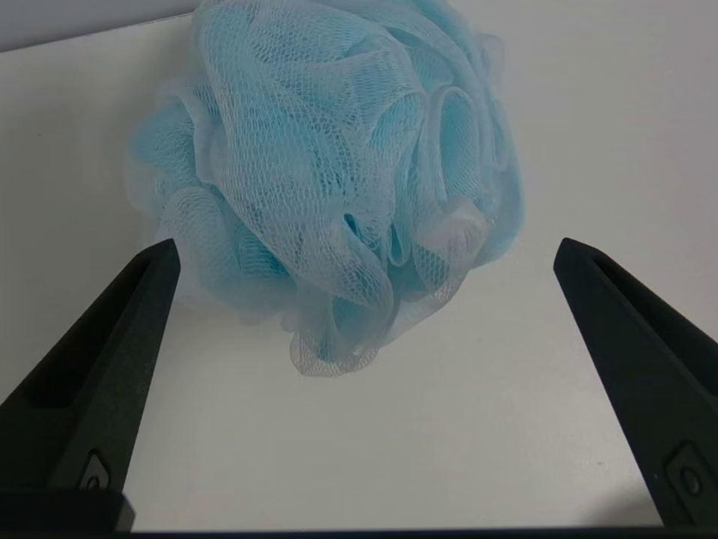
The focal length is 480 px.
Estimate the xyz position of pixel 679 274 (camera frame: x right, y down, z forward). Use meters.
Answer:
(0.162, 0.002, 0.255)

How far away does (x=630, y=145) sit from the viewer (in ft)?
0.850

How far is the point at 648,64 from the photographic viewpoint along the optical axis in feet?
0.859

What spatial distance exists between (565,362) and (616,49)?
16.7cm

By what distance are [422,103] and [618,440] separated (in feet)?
0.674

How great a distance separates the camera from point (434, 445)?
247mm

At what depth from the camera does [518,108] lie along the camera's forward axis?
25.9cm

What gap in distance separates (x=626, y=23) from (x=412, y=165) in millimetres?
204

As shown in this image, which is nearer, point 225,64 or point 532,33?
point 225,64

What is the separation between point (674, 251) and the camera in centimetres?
25.6

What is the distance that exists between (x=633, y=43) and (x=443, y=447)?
0.765ft

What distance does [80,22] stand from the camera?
9.93 inches

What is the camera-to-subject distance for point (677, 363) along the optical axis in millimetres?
82

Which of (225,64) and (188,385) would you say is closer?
(225,64)

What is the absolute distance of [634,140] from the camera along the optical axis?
25.9cm

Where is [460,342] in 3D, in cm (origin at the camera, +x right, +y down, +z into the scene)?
(5.1, 3.7, 25.1)
